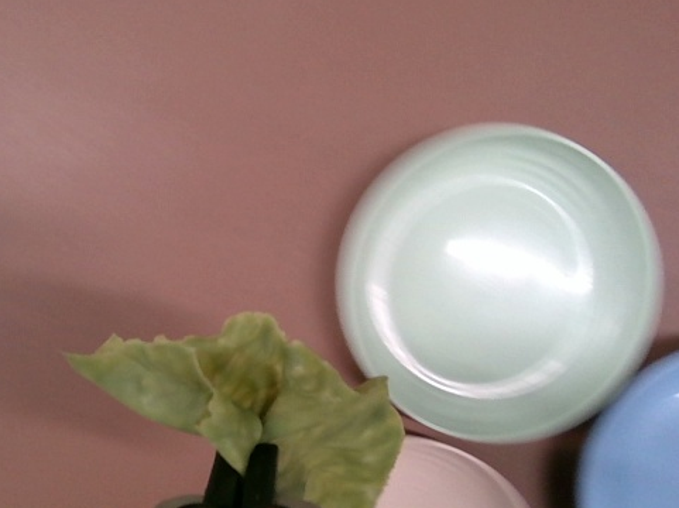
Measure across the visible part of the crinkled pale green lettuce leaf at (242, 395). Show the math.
Physical size ~ 3.6 cm
Opposite edges: (213, 444), (281, 333)
Apparent size = sqrt((281 - 213)**2 + (444 - 333)**2) = 130 px
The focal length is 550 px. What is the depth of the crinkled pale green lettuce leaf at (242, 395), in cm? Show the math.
Depth = focal length * physical size / apparent size = 550 * 3.6 / 130 = 15.2 cm
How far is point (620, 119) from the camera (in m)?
0.357
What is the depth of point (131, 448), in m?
0.374
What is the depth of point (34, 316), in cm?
36.5
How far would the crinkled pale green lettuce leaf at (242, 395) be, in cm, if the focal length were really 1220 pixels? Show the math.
Depth = focal length * physical size / apparent size = 1220 * 3.6 / 130 = 33.8 cm
